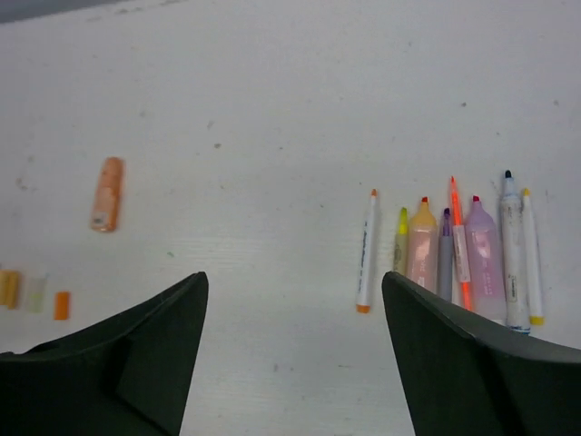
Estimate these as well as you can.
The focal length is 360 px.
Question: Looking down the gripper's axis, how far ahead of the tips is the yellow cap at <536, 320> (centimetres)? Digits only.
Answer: 3.9

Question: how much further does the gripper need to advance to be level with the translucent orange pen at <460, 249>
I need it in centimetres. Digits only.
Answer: 9.5

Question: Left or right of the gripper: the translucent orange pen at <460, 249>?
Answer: right

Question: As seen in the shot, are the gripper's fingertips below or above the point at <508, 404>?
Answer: above

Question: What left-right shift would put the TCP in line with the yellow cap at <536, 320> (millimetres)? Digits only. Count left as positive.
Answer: -191

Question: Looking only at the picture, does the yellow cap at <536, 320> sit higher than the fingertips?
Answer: nope

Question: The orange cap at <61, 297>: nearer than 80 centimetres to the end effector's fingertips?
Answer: yep

